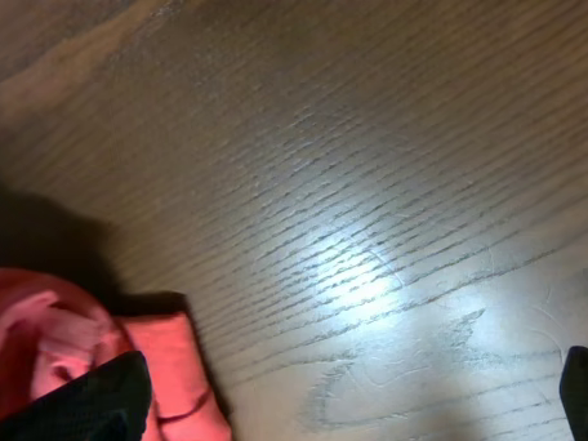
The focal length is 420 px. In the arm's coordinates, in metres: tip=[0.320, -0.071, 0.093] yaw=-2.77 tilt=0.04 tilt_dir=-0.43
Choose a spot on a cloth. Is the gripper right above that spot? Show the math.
Cloth: pixel (30, 330)
Going straight down, the gripper lands at: (360, 217)
Gap right in the picture: about -0.152 m
Gap up in the picture: about -0.049 m
Picture right, in the arm's axes = (cos(yaw), sin(yaw)) = (cos(-2.77), sin(-2.77)) = (-0.932, -0.363)
Picture up, in the arm's axes = (-sin(yaw), cos(yaw)) = (0.363, -0.932)
Move = gap right * picture right + gap up * picture up = -0.152 * (-0.932, -0.363) + (-0.049) * (0.363, -0.932) = (0.124, 0.101) m
New position = tip + move = (0.320, -0.071) + (0.124, 0.101) = (0.444, 0.030) m
Distance to move = sqrt(0.124^2 + 0.101^2) = 0.160 m
Lined up (within 0.02 m)? 0.160 >= 0.02, so no
